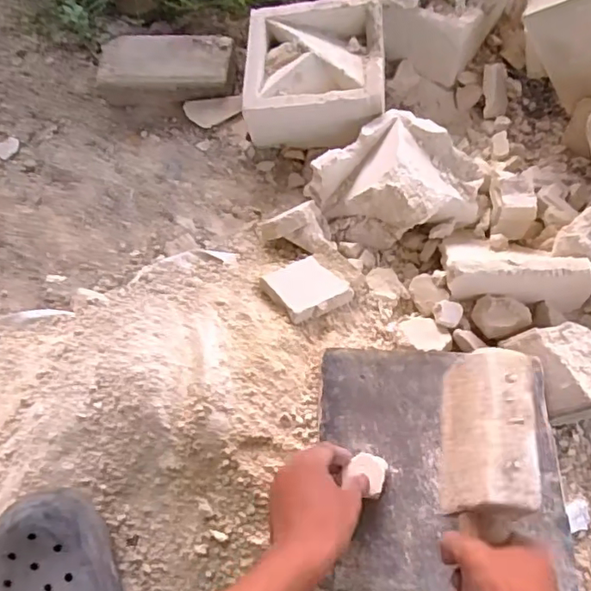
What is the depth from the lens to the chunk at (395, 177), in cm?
79.5
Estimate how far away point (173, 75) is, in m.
0.908
